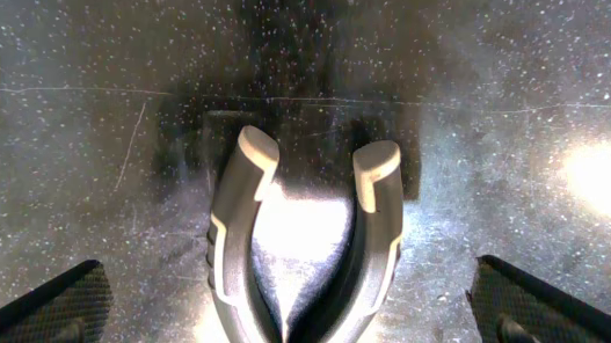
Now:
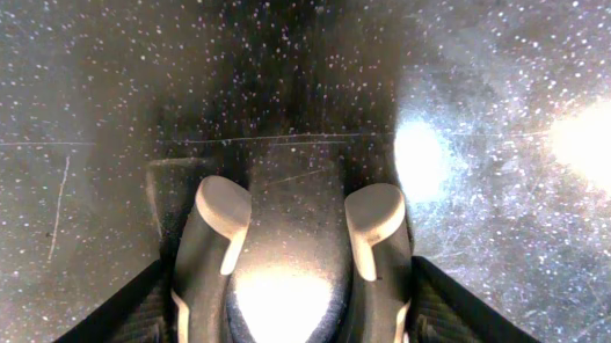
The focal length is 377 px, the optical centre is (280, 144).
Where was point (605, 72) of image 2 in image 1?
[564, 67]
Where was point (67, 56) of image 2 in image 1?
[156, 23]
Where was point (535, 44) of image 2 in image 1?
[511, 41]
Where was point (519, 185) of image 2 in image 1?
[496, 154]
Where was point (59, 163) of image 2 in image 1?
[137, 108]
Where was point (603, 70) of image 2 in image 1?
[562, 65]
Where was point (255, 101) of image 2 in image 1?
[295, 69]
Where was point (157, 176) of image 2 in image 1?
[211, 124]
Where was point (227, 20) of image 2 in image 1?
[281, 4]
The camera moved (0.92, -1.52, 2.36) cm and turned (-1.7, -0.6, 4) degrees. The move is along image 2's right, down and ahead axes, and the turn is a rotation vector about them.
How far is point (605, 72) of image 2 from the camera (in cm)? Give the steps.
In image 1: (564, 67)
Lens distortion: small
Corrected for the turn = (564, 67) rotated by (1.7, 0.6, -4) degrees = (566, 34)
Parallax in x = 566 - 605 = -39 px
Pixels from centre = 566 - 280 = 286 px
Depth = (focal length * move right - pixels from centre * move ahead) / parallax = (377 * 0.92 - 286 * 2.36) / (-39) = (346.84 - 674.96) / (-39) = -328.12 / (-39) = 8.4 cm
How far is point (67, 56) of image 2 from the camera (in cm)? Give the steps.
In image 1: (156, 23)
Lens distortion: small
Corrected for the turn = (156, 23) rotated by (1.7, 0.6, -4) degrees = (151, 20)
Parallax in x = 151 - 67 = 84 px
Pixels from centre = 151 - 280 = -129 px
Depth = (focal length * move right - pixels from centre * move ahead) / parallax = (377 * 0.92 - (-129) * 2.36) / 84 = (346.84 - (-304.44)) / 84 = 651.28 / 84 = 7.8 cm
